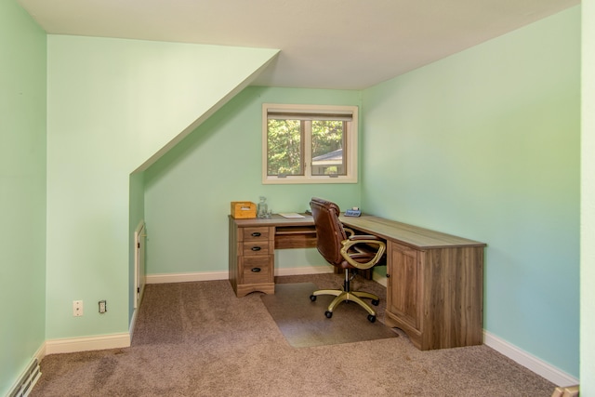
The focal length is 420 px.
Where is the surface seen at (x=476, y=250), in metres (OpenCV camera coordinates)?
(1.26, 0.37, 2.97)

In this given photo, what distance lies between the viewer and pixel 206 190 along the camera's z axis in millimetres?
4707

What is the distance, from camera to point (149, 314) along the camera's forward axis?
361cm

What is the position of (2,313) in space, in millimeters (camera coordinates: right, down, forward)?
(-1482, 579, 2119)

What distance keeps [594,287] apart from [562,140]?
171 centimetres

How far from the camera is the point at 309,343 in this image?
3.04 meters

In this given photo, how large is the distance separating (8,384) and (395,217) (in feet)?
11.1

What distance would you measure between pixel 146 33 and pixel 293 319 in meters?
2.45

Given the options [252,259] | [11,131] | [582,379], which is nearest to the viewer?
[582,379]

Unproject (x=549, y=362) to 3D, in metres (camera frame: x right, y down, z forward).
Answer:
(1.52, 0.99, 2.55)

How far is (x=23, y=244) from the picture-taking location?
242cm

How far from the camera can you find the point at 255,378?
8.28 ft

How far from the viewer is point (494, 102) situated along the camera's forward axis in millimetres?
2941

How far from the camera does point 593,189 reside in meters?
1.04

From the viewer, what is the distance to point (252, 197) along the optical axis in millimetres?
4863

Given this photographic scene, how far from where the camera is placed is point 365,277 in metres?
4.82

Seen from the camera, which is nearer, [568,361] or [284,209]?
[568,361]

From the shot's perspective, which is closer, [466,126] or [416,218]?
[466,126]

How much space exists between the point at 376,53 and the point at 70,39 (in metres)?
2.23

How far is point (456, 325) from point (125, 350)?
231 centimetres

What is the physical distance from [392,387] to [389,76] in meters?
2.96

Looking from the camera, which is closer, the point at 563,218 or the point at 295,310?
the point at 563,218

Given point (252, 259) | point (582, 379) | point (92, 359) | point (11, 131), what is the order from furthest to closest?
point (252, 259) > point (92, 359) > point (11, 131) > point (582, 379)
